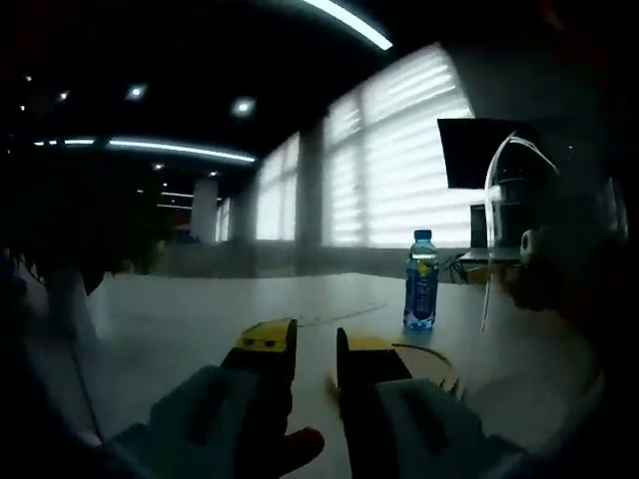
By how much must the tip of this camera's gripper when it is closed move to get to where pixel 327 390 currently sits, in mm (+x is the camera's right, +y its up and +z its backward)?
(8, -138, -71)

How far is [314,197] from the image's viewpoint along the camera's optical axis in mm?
2640

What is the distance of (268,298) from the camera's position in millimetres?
630

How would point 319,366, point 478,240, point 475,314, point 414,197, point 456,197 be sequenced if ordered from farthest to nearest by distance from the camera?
1. point 414,197
2. point 456,197
3. point 478,240
4. point 475,314
5. point 319,366

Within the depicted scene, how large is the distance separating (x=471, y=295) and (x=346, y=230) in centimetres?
158.7

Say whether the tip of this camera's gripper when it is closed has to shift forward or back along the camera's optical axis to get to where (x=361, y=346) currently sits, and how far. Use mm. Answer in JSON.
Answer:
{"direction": "back", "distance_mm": 31}

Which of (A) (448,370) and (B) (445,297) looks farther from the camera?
(B) (445,297)

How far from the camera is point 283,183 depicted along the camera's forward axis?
340.6 centimetres

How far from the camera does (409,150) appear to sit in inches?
61.38

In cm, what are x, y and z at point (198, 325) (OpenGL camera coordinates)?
(-25.5, -19.5, -34.2)

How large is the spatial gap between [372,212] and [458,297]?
4.414 feet

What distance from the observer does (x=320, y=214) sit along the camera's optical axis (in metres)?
2.490

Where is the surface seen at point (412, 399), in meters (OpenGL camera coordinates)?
(0.029, -0.055, -0.047)

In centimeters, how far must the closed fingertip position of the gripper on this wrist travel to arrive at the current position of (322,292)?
66.2

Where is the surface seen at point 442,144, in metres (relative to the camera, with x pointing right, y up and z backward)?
(0.584, 0.420, -0.848)

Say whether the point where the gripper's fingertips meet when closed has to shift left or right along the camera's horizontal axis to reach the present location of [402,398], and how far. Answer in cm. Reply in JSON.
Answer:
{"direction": "right", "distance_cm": 2.8}

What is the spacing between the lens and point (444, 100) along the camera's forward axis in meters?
1.248

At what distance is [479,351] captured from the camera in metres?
0.225

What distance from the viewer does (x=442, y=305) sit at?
20.28 inches

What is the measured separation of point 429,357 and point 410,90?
205.2cm

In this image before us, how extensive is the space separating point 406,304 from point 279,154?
12.403 feet

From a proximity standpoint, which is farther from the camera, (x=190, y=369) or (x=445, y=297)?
(x=445, y=297)

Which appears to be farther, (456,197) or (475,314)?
(456,197)

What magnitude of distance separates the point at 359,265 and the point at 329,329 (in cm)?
157.6

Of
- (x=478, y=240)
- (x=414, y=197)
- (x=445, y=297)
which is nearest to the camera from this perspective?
(x=445, y=297)

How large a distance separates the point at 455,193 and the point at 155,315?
5.402 ft

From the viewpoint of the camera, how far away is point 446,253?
127.9 cm
